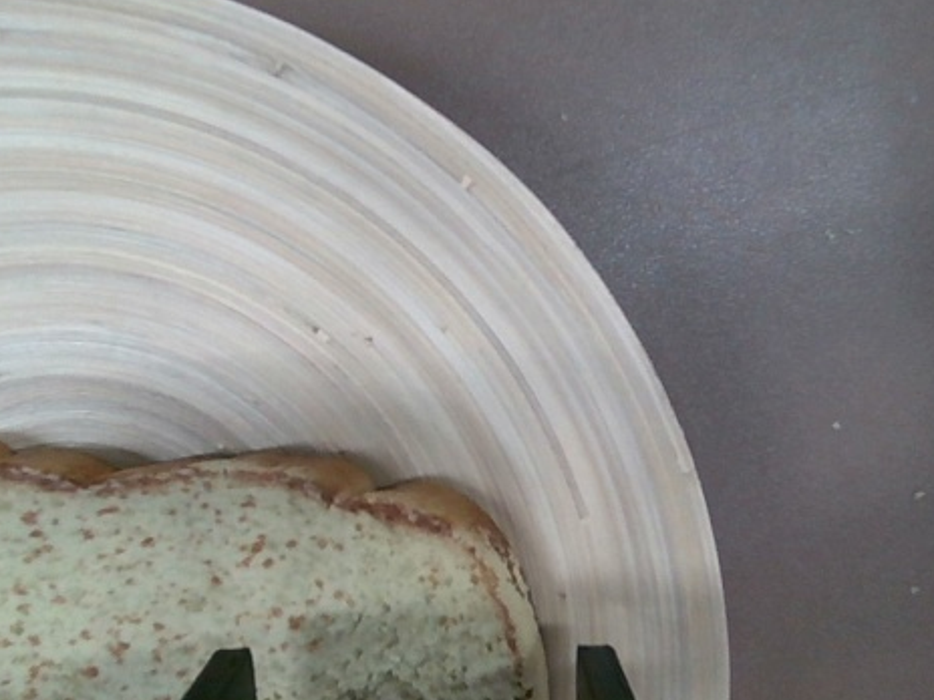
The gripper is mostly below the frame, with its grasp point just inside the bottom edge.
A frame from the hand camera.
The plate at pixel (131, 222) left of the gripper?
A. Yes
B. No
A. Yes
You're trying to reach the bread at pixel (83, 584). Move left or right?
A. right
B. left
B. left
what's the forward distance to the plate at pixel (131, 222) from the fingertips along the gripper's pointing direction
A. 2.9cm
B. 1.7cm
B. 1.7cm
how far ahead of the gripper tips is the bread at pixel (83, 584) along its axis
1.3cm
